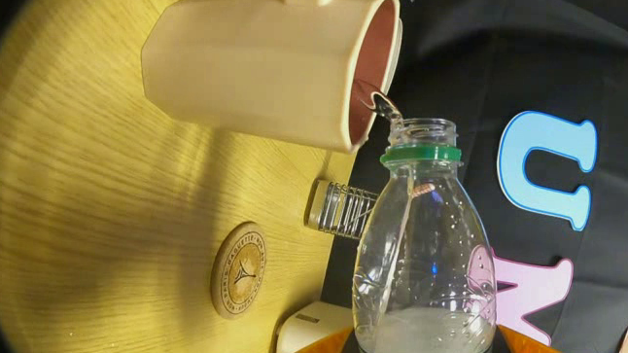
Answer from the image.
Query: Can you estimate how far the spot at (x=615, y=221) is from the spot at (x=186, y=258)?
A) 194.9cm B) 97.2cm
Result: B
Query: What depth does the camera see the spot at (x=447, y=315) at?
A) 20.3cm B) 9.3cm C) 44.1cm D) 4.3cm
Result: B
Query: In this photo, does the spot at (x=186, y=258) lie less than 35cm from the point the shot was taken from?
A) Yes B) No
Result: A
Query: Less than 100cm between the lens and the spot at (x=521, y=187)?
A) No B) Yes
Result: B
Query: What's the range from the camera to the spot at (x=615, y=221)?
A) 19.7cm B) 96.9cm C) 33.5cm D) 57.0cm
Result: D
